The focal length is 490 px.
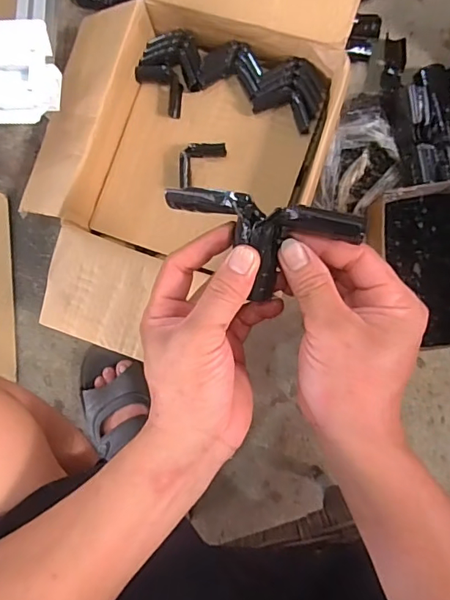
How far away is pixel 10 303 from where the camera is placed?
0.740m

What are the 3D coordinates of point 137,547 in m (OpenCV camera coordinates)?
(-0.055, 0.154, 0.308)

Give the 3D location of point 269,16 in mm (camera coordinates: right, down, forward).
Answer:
(57, -364, 618)

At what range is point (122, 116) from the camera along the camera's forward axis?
693 mm

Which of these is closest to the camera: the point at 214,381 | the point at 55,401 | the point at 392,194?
the point at 214,381

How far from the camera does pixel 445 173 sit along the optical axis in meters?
0.685

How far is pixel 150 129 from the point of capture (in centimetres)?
70.4

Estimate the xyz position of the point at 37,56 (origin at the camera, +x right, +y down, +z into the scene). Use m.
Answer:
(-0.224, -0.292, 0.559)

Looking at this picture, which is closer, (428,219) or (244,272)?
(244,272)

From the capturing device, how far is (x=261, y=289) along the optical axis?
32.6 centimetres

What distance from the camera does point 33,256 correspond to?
2.436 feet

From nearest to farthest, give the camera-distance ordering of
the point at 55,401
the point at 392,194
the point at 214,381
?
the point at 214,381 < the point at 392,194 < the point at 55,401

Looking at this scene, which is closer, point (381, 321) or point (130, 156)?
point (381, 321)

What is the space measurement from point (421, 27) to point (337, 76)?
22.3cm

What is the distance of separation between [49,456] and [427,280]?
1.740ft

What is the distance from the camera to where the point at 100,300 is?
2.005 feet

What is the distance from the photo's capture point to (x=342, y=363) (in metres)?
0.294

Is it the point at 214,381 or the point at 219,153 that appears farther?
the point at 219,153

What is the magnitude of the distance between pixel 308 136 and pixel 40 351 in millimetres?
506

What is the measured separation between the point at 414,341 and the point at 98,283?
16.22 inches

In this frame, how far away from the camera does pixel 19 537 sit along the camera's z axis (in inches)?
12.46

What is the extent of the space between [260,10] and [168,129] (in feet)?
0.644

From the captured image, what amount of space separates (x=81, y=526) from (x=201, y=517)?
455 millimetres
